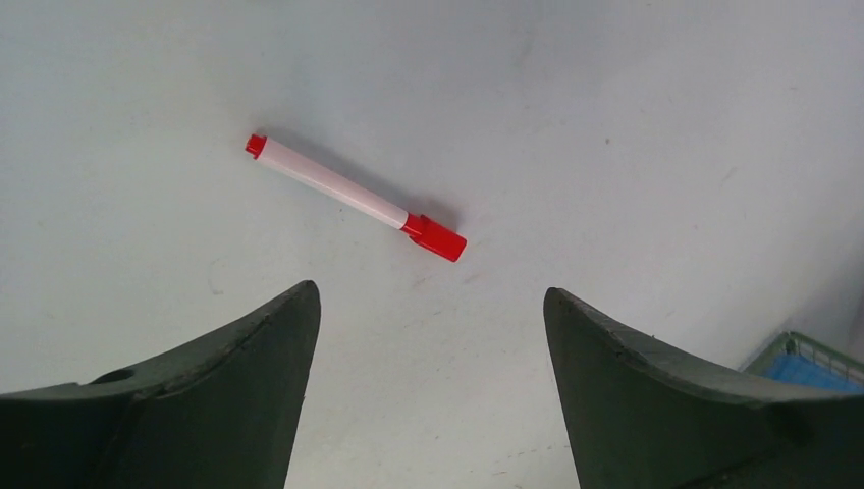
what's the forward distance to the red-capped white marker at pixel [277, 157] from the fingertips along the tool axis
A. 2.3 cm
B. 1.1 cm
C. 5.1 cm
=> C
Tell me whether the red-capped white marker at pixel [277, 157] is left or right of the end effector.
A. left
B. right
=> A
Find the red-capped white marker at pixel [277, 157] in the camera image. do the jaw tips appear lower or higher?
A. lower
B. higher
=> A
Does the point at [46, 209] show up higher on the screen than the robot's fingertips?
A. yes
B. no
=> A
